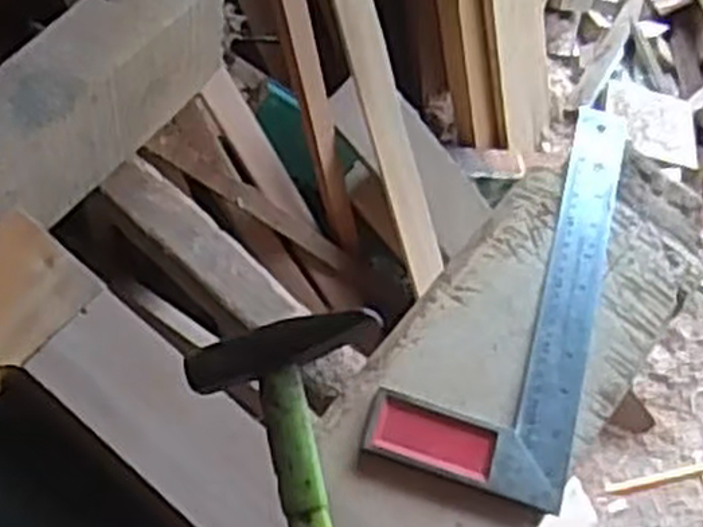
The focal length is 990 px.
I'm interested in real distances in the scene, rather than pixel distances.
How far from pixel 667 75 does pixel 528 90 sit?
13.26 inches

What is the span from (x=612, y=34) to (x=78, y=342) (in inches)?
51.82

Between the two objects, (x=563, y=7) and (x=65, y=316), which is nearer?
(x=65, y=316)

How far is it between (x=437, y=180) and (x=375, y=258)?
257mm

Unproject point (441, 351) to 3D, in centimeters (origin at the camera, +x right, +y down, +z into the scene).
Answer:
(5.7, 5.6, 64.5)

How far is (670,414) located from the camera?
1406mm

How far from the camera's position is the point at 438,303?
0.659m

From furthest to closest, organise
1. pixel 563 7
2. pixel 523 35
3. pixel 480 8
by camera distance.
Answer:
1. pixel 563 7
2. pixel 523 35
3. pixel 480 8

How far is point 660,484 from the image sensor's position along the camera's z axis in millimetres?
1361

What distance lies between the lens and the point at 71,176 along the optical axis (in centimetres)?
73.9

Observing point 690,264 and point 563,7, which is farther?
point 563,7

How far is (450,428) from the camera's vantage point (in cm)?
61.9

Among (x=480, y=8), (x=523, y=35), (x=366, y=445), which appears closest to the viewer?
(x=366, y=445)

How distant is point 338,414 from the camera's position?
618mm

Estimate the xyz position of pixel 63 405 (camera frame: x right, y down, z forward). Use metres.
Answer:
(-0.151, 0.075, 0.511)

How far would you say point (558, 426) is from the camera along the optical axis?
0.627 m

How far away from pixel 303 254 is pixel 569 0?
2.328 feet

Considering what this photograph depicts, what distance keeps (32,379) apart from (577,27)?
50.60 inches

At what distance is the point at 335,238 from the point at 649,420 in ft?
1.698

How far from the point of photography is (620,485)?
1.346 m

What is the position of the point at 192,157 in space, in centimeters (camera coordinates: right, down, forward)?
(-15.1, -10.1, 93.3)

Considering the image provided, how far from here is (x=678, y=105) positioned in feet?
5.056

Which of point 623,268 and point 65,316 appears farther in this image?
point 623,268
